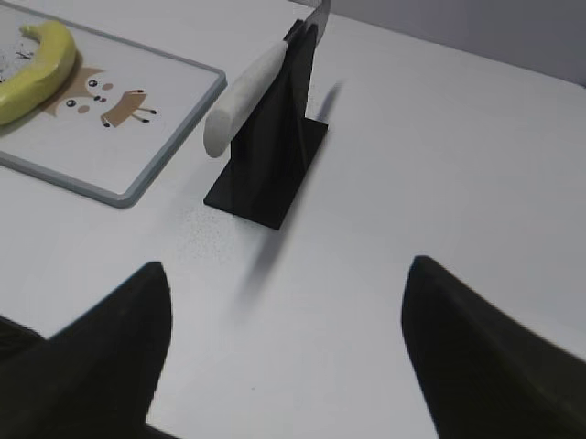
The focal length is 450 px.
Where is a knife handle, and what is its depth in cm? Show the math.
Location: (243, 101)
Edges: (229, 86), (256, 104)
Size in pixels = sqrt((256 - 229)^2 + (104 - 86)^2) = 32 px
True size: about 2.2 cm
Depth = focal length * true size / size in pixels = 450 * 2.2 / 32 = 30.9 cm
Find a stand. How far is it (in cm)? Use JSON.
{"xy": [269, 155], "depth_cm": 40.1}
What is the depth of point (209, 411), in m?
0.32
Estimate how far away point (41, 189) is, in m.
0.42
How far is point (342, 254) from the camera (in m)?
0.40
